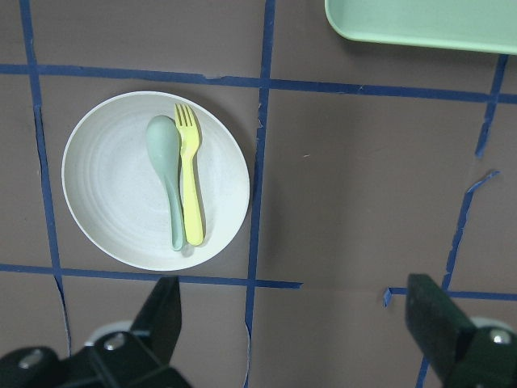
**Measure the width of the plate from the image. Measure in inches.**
7.8

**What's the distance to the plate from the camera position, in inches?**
16.8

